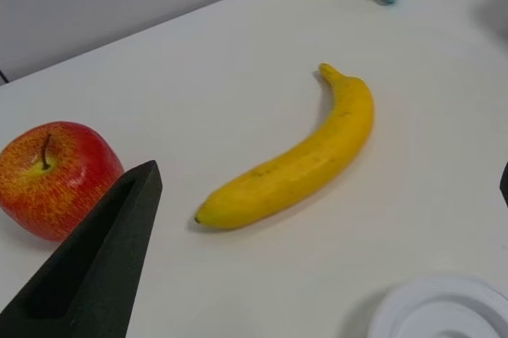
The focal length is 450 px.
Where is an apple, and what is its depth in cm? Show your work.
Pixel: (58, 166)
Edge pixels: (12, 218), (90, 129)
Size in the image = sqrt((90 - 12)^2 + (218 - 129)^2) = 118 px
Real size: about 7.6 cm
Distance = focal length * real size / size in the image = 450 * 7.6 / 118 = 29.0 cm
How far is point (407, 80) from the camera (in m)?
0.430
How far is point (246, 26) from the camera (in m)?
0.473
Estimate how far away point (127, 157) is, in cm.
37.8
